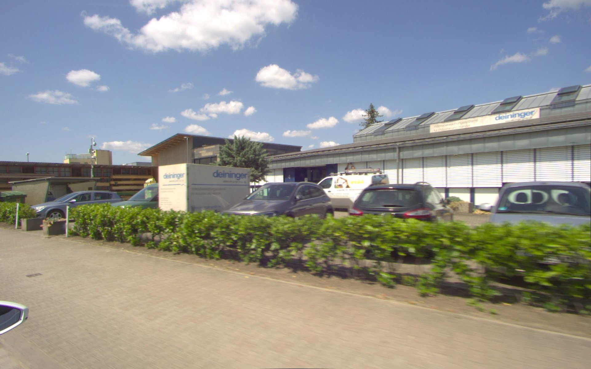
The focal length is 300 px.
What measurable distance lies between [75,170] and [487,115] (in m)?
54.4

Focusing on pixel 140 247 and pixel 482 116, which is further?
pixel 482 116

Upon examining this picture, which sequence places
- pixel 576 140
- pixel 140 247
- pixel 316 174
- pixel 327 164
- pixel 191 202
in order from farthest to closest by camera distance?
pixel 316 174 → pixel 327 164 → pixel 576 140 → pixel 191 202 → pixel 140 247

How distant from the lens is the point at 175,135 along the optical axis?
146 feet

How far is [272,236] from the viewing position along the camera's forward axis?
17.8 feet

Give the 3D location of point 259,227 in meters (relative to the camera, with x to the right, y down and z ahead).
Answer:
(-0.66, 0.64, 5.44)

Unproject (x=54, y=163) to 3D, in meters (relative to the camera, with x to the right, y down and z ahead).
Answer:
(-35.18, -3.72, 44.07)

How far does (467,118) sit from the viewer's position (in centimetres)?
2082

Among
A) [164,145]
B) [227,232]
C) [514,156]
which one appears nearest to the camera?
[227,232]

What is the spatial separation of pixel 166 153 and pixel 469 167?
48750 mm

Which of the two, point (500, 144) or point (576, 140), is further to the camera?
point (500, 144)

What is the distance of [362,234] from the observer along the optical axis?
177 inches

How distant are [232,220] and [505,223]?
15.1ft

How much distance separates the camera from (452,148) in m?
13.9

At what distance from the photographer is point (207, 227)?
20.0ft

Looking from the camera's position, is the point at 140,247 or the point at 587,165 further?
the point at 587,165

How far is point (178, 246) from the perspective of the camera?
22.5ft

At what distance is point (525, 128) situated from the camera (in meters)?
12.8

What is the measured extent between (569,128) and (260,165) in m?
15.2

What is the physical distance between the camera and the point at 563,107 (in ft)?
56.1

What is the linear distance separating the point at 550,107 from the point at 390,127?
35.7 feet

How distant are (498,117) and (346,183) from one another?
1197cm

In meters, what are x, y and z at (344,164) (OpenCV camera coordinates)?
(3.07, -1.55, 19.11)
